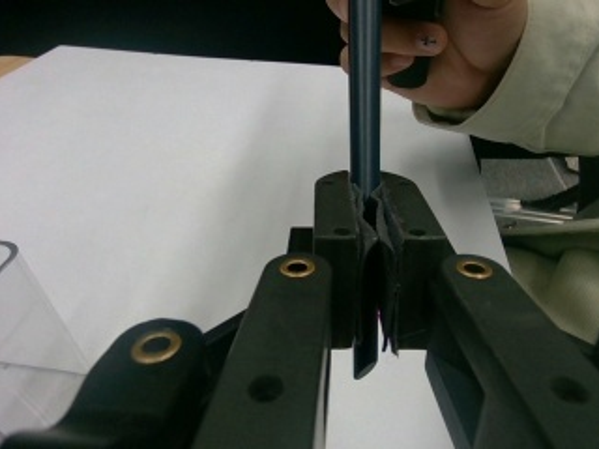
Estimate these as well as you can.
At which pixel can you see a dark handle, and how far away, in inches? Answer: (x=365, y=103), 3.9 inches
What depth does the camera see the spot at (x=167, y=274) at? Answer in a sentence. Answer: From where the picture was taken, the spot at (x=167, y=274) is about 9.8 inches away.
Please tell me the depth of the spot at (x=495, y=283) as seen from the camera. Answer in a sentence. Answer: In camera coordinates, the spot at (x=495, y=283) has a depth of 2.7 inches.
